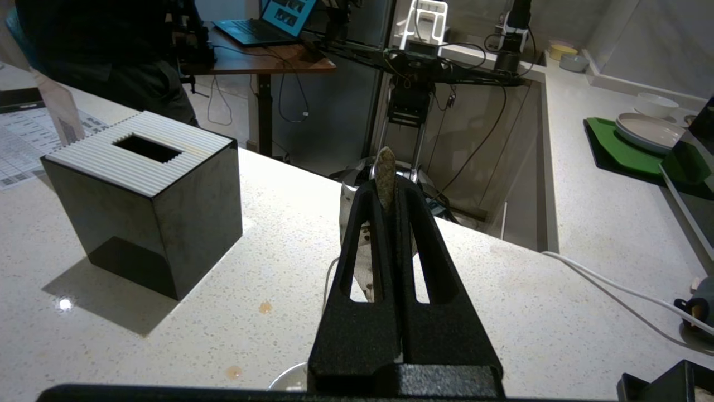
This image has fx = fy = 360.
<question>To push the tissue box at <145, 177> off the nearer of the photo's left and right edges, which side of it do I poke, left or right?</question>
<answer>Right.</answer>
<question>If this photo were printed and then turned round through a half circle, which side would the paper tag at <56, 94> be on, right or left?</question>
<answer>Right.</answer>
